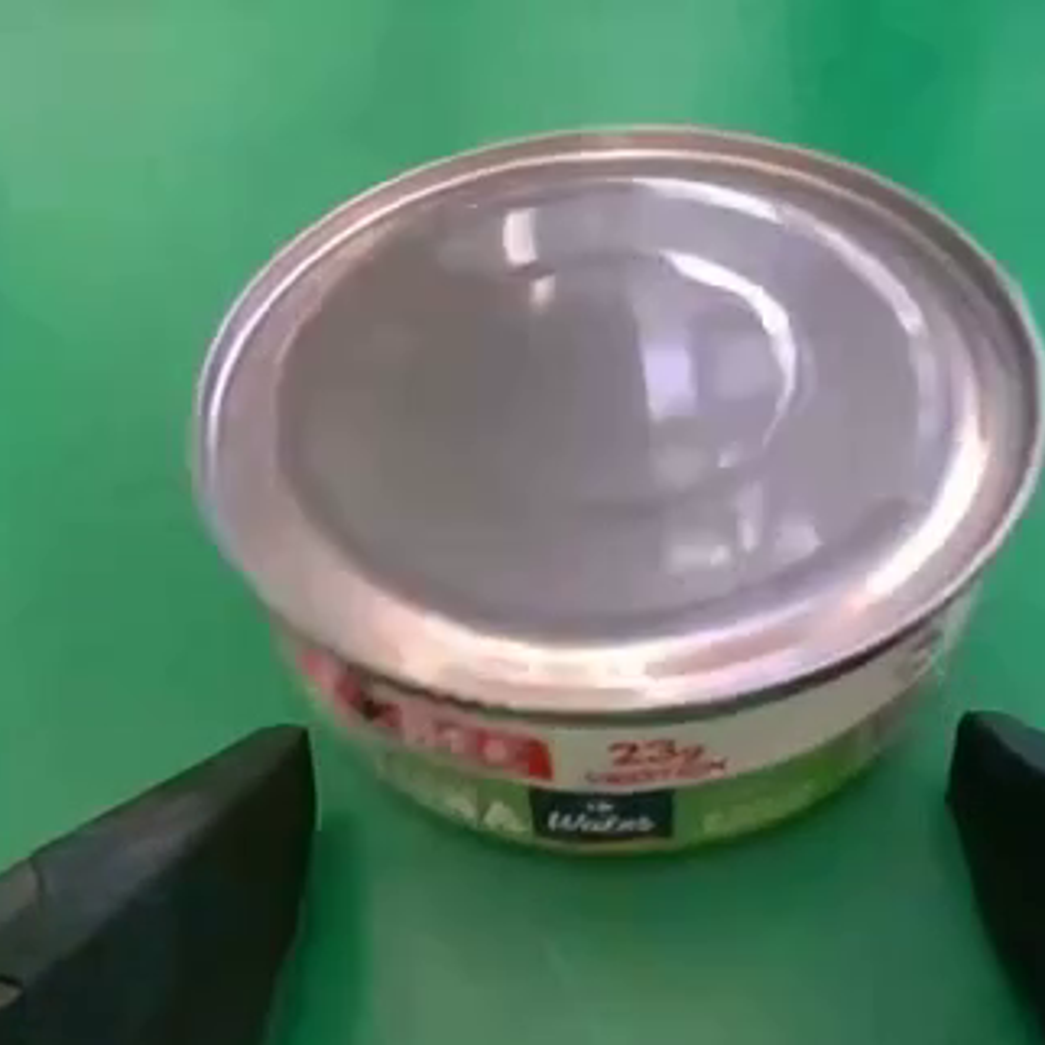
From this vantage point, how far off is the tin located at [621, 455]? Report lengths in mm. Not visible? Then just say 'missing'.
100 millimeters.

